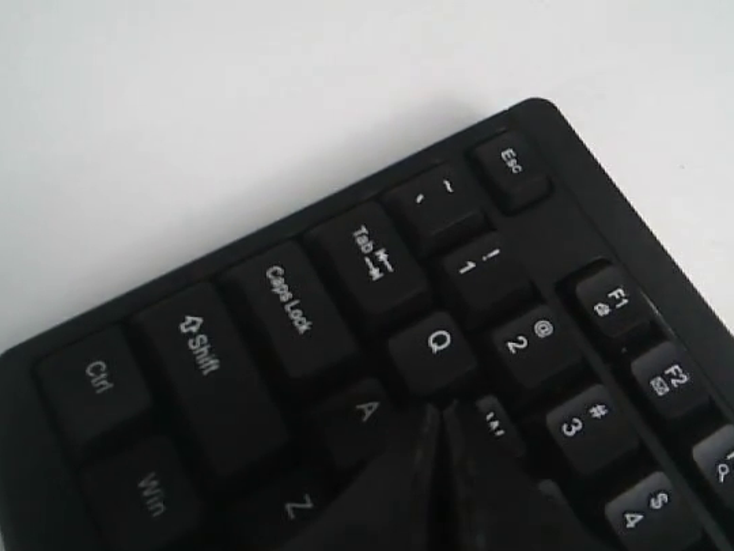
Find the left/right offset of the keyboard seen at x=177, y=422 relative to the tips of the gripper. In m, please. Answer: The off-center distance of the keyboard seen at x=177, y=422 from the gripper centerline is 0.049 m to the left.
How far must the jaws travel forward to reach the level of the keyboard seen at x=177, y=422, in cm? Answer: Depth-wise, along the approach, the keyboard seen at x=177, y=422 lies in front of the fingers by 1.0 cm.
